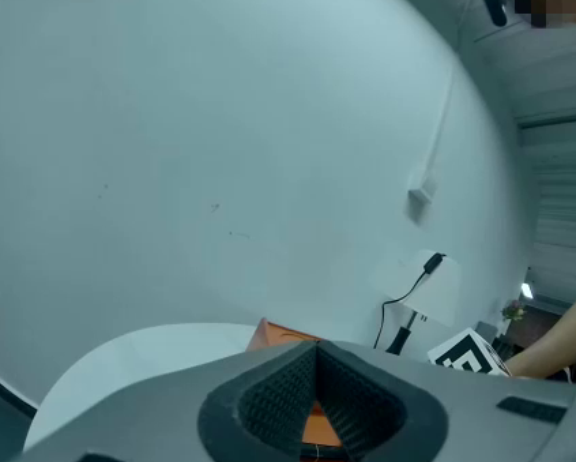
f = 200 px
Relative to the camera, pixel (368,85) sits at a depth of 52.8 centimeters.
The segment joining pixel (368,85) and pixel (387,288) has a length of 65.2 centimeters.
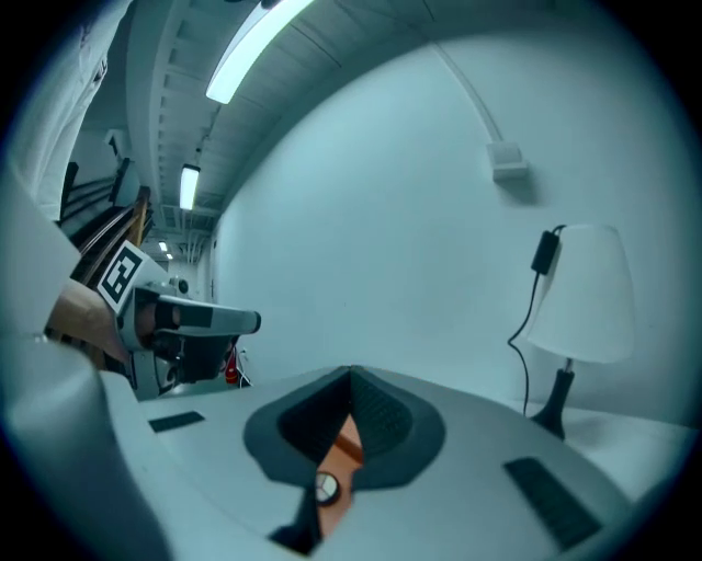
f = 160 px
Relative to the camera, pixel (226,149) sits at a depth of 135.3 centimeters.
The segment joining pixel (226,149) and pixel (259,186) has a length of 107.5 centimeters.
